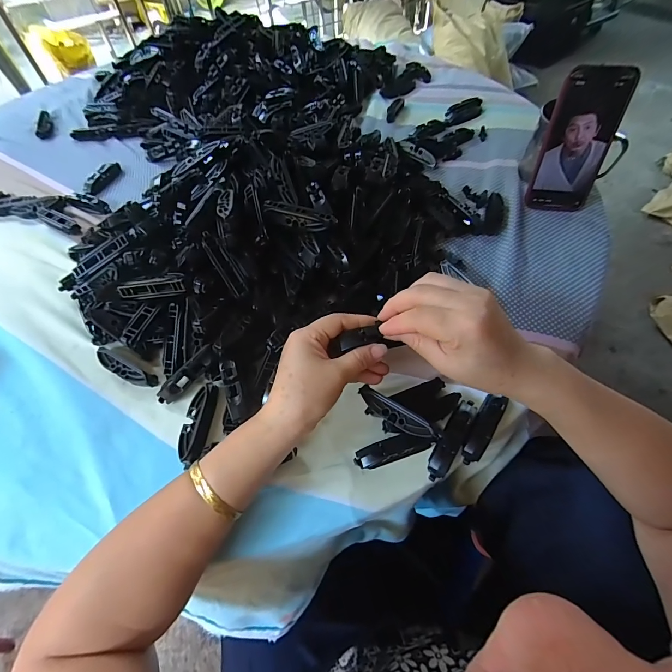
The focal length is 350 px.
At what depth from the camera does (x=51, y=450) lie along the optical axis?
0.340m

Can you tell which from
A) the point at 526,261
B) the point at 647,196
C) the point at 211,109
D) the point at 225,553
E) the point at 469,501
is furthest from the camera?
the point at 647,196

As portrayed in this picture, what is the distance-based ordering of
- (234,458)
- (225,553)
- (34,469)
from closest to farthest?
(234,458), (225,553), (34,469)

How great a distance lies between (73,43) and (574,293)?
2.771m

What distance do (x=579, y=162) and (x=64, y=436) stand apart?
26.77 inches

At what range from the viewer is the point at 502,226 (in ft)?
1.578

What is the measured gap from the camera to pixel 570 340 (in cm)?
38.3

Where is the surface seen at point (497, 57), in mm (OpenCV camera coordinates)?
(888, -1538, 1950)

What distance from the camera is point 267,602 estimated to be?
34.5cm

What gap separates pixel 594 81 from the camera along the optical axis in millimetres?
415

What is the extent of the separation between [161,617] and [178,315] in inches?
9.87

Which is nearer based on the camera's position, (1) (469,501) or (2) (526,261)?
(2) (526,261)

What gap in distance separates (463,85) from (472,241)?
493mm

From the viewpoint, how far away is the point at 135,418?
0.352 m

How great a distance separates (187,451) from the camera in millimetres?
319

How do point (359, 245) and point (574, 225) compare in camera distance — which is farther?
point (574, 225)

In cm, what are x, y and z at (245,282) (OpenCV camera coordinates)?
(-9.5, -5.6, 37.1)

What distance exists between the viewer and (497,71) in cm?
197.0

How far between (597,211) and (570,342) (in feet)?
0.790

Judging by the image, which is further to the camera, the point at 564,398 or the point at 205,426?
the point at 205,426

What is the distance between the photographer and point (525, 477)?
427 millimetres

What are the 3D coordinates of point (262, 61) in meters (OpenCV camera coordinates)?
(-0.141, -0.525, 0.678)

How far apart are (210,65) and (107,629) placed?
834 millimetres
